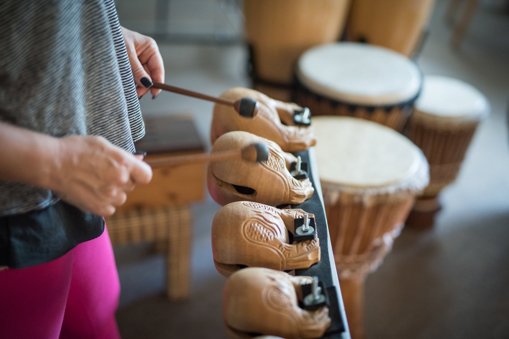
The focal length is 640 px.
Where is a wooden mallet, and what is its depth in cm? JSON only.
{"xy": [222, 155], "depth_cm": 80.9}
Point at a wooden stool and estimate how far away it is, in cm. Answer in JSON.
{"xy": [164, 199], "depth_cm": 148.2}
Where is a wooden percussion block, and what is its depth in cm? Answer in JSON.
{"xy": [261, 239], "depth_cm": 83.1}
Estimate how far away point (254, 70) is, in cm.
201.1
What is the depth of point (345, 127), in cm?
149.2
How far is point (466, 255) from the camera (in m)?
1.879
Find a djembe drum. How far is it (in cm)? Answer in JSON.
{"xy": [442, 136], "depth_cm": 184.0}
